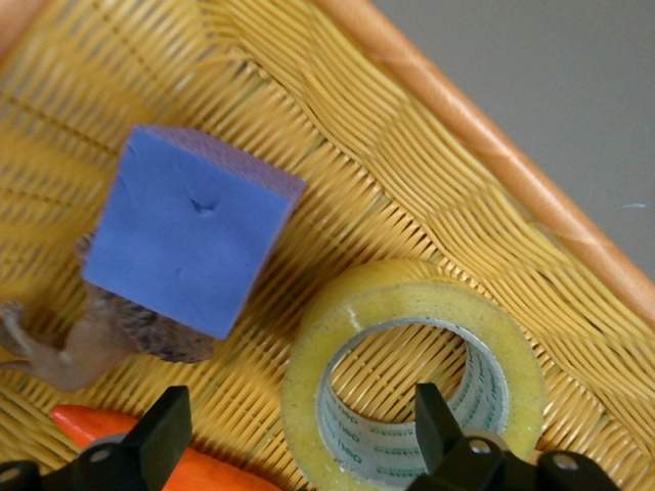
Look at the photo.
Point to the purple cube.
(190, 231)

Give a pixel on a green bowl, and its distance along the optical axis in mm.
I don't see any green bowl in this image.

